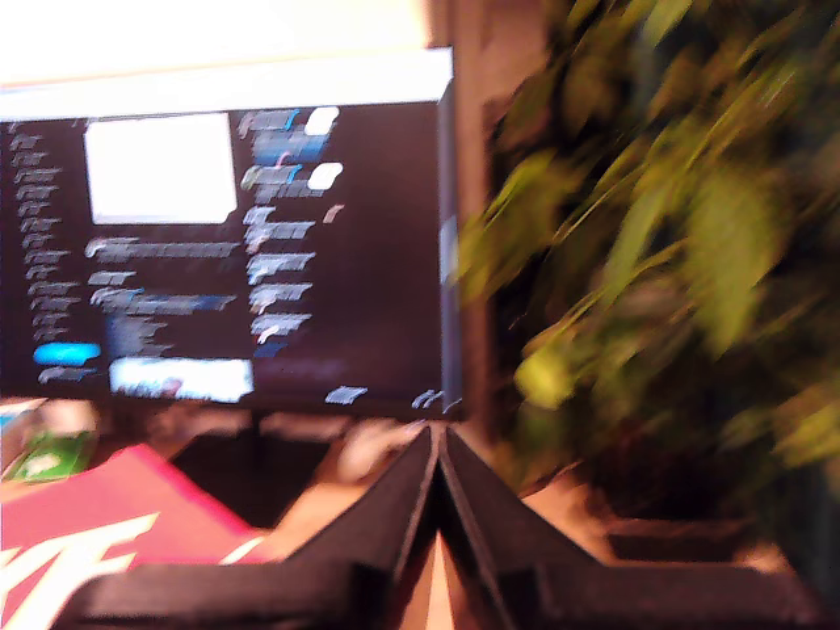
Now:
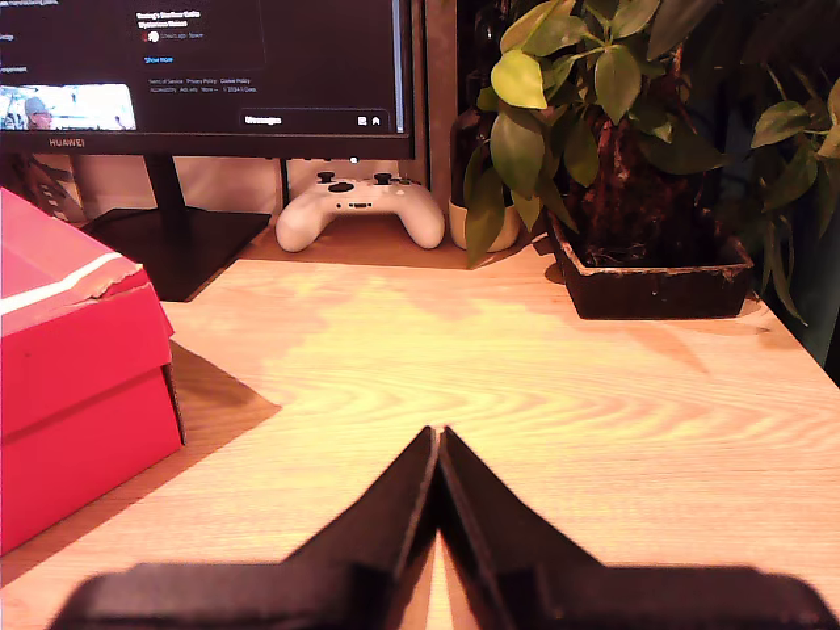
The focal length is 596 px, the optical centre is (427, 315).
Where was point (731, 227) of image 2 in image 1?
[725, 487]
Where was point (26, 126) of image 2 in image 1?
[159, 394]
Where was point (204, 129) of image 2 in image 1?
[295, 401]
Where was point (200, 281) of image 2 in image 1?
[279, 511]
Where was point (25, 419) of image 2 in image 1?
out of view
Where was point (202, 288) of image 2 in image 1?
[281, 517]
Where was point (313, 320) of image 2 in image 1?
hidden
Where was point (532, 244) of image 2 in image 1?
[557, 480]
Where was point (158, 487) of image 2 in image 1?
out of view
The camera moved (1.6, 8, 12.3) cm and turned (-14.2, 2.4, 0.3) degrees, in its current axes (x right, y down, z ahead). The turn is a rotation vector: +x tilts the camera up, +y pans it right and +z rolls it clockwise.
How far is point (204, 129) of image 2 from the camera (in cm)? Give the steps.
Same point in image 1: (295, 401)
Lens distortion: small
Corrected for the turn = (295, 401) rotated by (14.2, -2.4, -0.3) degrees = (269, 253)
Parallax in y = 253 - 129 = 124 px
Pixels from centre = 253 - 315 = -62 px
Depth = (focal length * move down - pixels from centre * move ahead) / parallax = (596 * 8 - (-62) * 12.3) / 124 = (4768 - (-762.6)) / 124 = 5530.6 / 124 = 44.6 cm
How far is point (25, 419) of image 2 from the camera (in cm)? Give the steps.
Same point in image 1: out of view, so can't triangulate
Depth ~ 25.8 cm
